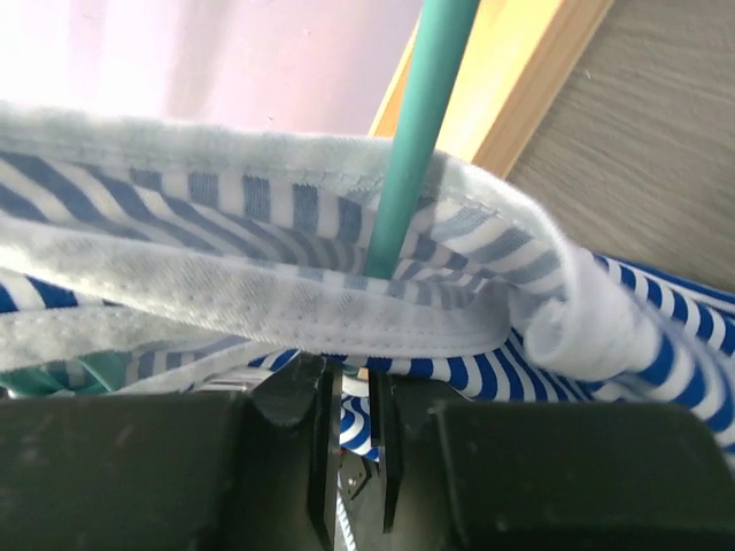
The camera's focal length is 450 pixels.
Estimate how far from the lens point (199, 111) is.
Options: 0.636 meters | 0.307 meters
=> 0.636 meters
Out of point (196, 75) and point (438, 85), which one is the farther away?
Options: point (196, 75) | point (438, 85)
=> point (196, 75)
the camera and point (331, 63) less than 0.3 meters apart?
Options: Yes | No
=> No
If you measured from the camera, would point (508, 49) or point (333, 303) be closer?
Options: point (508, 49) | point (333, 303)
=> point (333, 303)
